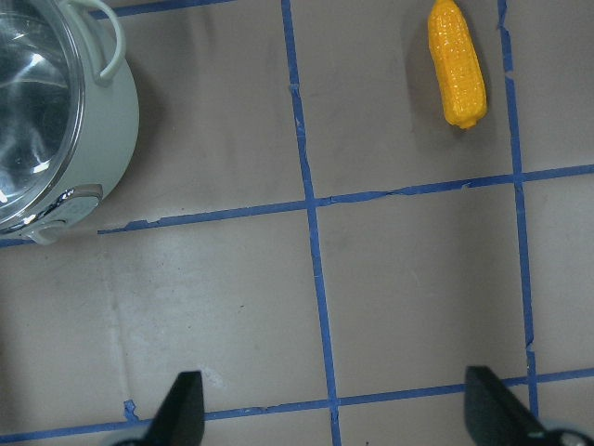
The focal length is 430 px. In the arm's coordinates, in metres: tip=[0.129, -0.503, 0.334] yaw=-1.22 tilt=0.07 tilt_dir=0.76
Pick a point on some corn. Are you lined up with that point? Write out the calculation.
Corn: pixel (460, 81)
Spot straight below the gripper: (318, 264)
Error right in the image ~ 0.147 m
Error up in the image ~ 0.192 m
Image right, in the arm's axes = (cos(yaw), sin(yaw)) = (cos(-1.22), sin(-1.22)) = (0.344, -0.939)
Image up, in the arm's axes = (-sin(yaw), cos(yaw)) = (0.939, 0.344)
Move = error right * image right + error up * image up = 0.147 * (0.344, -0.939) + 0.192 * (0.939, 0.344) = (0.231, -0.072) m
Goal = tip + move = (0.129, -0.503) + (0.231, -0.072) = (0.360, -0.575) m
Distance to move = sqrt(0.231**2 + (-0.072)**2) = 0.242 m
Lined up (within 0.02 m)? 0.242 >= 0.02, so no
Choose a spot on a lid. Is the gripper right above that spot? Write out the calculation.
Lid: pixel (40, 65)
Spot straight below the gripper: (318, 264)
Error right in the image ~ -0.277 m
Error up in the image ~ 0.212 m
Image right, in the arm's axes = (cos(yaw), sin(yaw)) = (cos(-1.22), sin(-1.22)) = (0.344, -0.939)
Image up, in the arm's axes = (-sin(yaw), cos(yaw)) = (0.939, 0.344)
Move = error right * image right + error up * image up = -0.277 * (0.344, -0.939) + 0.212 * (0.939, 0.344) = (0.104, 0.333) m
Goal = tip + move = (0.129, -0.503) + (0.104, 0.333) = (0.233, -0.170) m
Distance to move = sqrt(0.104**2 + 0.333**2) = 0.349 m
Lined up (within 0.02 m)? 0.349 >= 0.02, so no
